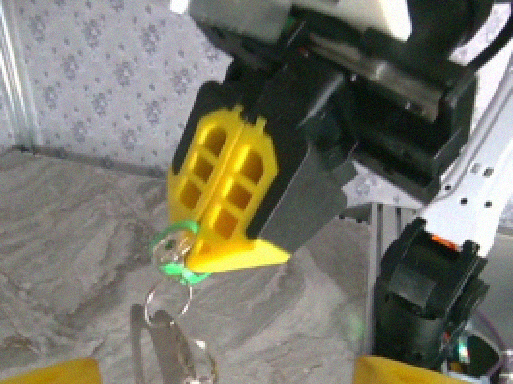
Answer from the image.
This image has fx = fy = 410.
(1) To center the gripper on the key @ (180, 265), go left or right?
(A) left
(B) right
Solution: A
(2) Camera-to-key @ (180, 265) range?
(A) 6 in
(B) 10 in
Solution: A
